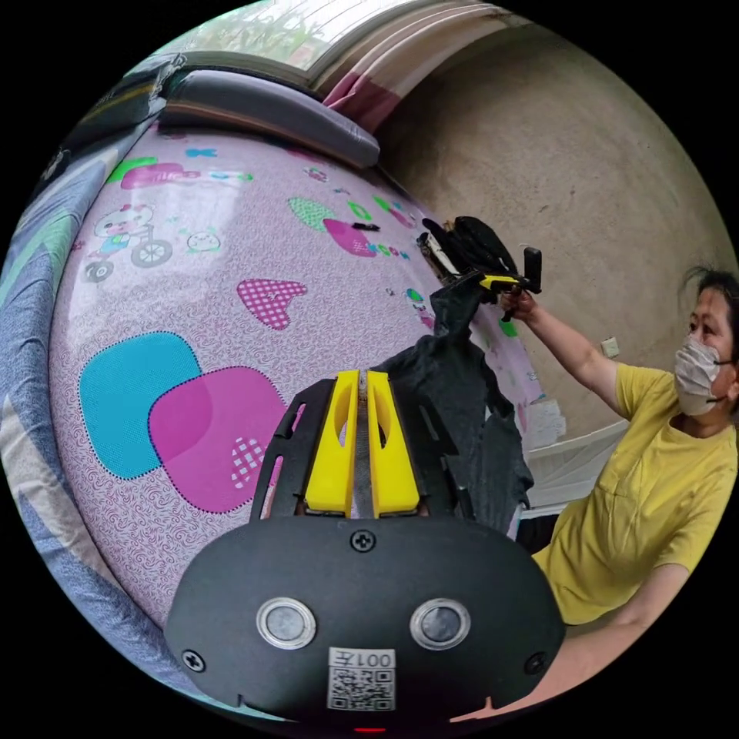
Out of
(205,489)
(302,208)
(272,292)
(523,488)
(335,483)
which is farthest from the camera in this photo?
(523,488)

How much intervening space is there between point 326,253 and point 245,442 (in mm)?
317

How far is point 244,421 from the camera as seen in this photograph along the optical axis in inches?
6.82

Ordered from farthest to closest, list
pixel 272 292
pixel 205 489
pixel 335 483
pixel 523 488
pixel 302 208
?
pixel 523 488
pixel 302 208
pixel 272 292
pixel 205 489
pixel 335 483

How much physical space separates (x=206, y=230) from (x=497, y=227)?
110.8 cm

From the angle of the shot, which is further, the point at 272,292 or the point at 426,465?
the point at 272,292

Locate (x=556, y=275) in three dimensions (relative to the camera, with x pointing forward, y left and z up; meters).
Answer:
(0.695, -0.813, 0.438)

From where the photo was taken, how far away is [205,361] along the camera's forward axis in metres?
0.166

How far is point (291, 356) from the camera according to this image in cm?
22.9

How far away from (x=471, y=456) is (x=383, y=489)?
0.372 metres

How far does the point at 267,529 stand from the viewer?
0.150 ft

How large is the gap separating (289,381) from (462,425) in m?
0.327

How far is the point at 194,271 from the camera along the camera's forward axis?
17.8cm

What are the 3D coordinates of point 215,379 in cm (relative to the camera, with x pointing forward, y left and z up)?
(16.8, 14.4, -0.4)

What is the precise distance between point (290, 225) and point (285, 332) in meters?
0.225

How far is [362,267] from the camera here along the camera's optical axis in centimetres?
39.0

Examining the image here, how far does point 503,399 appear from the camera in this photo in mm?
591

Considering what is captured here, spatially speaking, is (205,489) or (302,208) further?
(302,208)

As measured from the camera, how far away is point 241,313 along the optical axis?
205 mm

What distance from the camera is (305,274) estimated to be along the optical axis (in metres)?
0.287

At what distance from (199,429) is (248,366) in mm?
77

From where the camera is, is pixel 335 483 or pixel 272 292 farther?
pixel 272 292

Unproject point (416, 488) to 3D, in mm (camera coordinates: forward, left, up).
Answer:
(66, -14, -38)
